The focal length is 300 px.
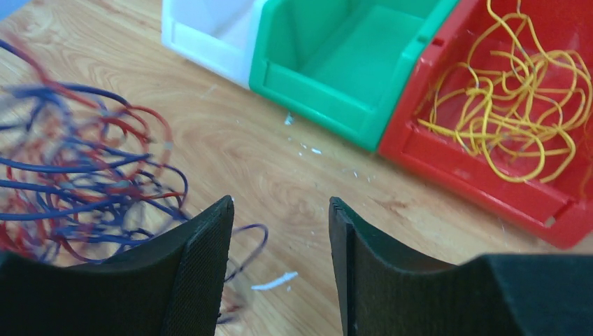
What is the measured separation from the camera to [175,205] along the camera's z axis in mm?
249

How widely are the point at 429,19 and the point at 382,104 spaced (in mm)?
61

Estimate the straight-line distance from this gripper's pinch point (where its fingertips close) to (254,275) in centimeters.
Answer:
8.8

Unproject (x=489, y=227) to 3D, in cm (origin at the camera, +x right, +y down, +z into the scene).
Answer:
(13.2, 4.2, 20.2)

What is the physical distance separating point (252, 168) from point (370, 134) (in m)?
0.102

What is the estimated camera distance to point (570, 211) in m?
0.158

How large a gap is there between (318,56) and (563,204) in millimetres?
222

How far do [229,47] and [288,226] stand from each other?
0.161 metres

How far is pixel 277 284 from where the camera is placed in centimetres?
20.7

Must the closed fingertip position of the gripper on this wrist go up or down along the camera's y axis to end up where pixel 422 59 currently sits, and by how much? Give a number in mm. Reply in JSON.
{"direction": "up", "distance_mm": 82}

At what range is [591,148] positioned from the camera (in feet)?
0.596

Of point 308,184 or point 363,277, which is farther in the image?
point 308,184

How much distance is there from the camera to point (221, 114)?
0.286 m

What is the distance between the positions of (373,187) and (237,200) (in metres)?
0.107

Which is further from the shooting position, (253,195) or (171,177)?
(171,177)

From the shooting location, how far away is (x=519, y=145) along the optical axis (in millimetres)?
209

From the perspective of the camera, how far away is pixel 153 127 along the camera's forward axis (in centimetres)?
29.3

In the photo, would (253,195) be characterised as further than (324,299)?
Yes

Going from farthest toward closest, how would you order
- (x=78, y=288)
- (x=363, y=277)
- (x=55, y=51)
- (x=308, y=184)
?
(x=55, y=51)
(x=308, y=184)
(x=363, y=277)
(x=78, y=288)

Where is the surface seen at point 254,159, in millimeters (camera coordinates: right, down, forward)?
(-34, -5, 256)

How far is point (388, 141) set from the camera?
0.202 m

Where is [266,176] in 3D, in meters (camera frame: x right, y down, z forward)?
(-0.023, 0.008, 0.247)

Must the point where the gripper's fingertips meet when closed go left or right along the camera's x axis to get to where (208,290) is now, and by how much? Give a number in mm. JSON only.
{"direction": "left", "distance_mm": 25}

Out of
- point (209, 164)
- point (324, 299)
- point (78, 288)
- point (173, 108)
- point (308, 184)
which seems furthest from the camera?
point (173, 108)

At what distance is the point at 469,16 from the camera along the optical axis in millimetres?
189

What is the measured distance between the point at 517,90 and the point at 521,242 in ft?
0.386

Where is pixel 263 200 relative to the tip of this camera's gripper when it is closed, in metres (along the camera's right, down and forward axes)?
(-0.018, 0.007, 0.089)
